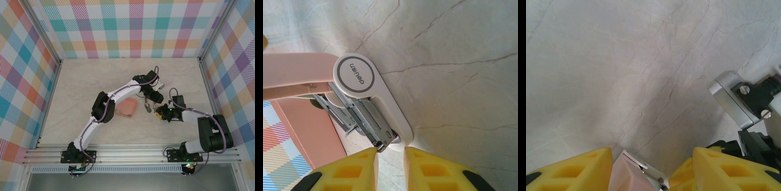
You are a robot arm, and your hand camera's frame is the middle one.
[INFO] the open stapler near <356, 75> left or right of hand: left
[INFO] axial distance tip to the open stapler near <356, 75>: 1.3 centimetres
